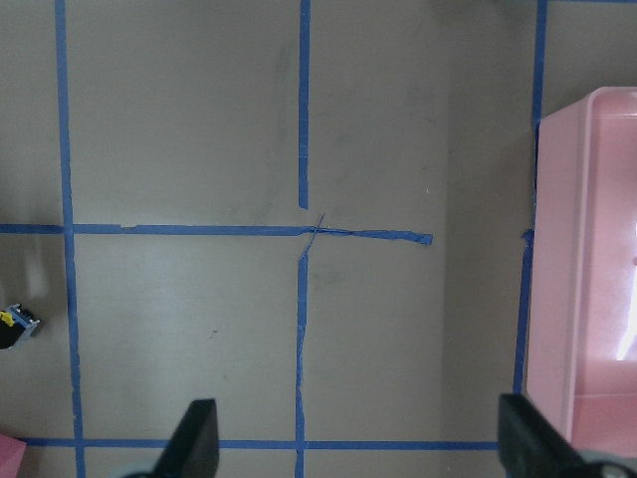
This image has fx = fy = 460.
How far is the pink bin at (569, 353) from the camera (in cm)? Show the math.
Physical size ≈ 30.8 cm
Opposite edges: (581, 100), (581, 448)
Size in the image = 448 - 100 = 348 px
Distance from the camera = focal length · physical size / size in the image = 460 · 30.8 / 348 = 40.7 cm
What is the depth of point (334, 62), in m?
0.46
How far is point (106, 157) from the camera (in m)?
0.47
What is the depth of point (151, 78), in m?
0.46
